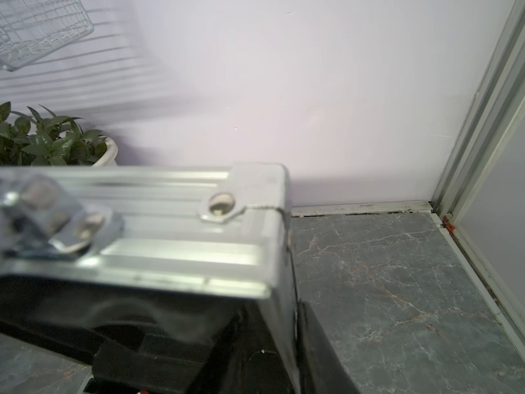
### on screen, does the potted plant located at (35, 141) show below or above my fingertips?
above

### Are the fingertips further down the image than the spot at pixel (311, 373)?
no

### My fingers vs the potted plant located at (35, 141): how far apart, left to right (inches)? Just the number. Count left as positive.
10.3

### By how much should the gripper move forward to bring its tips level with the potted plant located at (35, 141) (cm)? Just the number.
17.8

